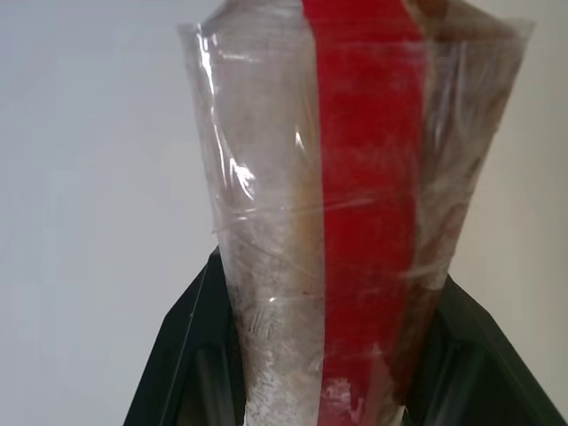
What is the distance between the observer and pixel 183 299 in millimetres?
68

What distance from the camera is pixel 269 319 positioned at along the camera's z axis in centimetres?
6.5

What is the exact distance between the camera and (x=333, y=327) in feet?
0.206

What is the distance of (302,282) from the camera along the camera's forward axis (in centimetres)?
6.2

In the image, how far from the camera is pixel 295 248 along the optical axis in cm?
6.1

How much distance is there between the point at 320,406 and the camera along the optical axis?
0.069 metres

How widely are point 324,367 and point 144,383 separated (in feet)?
0.105

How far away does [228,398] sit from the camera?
2.56 inches

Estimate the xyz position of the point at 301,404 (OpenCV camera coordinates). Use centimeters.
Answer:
(0.3, 3.8, 6.9)

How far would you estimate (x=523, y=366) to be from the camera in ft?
0.206

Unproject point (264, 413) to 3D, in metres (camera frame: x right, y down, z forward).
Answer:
(-0.004, 0.041, 0.072)

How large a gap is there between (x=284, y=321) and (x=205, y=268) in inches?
0.84

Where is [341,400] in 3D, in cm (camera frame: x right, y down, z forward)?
(1.1, 3.7, 6.8)

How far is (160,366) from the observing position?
0.193 ft

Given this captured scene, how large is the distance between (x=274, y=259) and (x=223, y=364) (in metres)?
0.021

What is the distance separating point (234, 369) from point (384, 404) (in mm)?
30

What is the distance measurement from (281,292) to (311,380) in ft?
0.063
